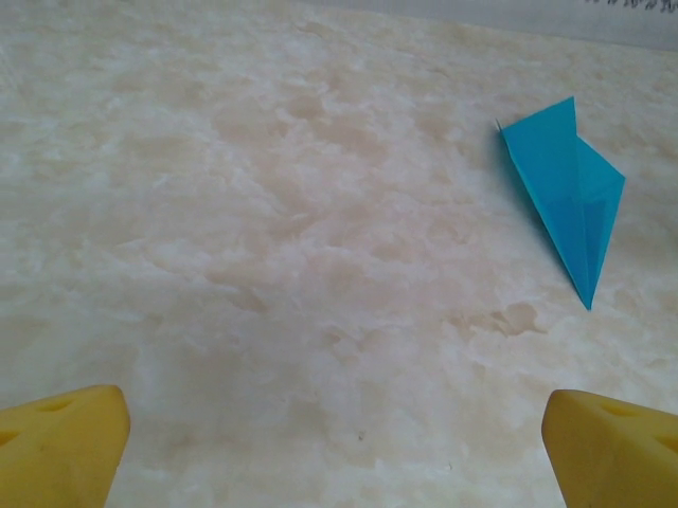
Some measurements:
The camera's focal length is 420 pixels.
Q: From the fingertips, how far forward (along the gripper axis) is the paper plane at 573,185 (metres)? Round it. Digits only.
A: 0.29
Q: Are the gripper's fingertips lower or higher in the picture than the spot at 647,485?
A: higher
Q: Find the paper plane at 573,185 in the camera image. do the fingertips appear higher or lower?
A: lower
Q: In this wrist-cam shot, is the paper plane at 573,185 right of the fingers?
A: yes
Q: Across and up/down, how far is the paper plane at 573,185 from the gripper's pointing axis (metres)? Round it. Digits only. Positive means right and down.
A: 0.21, 0.03
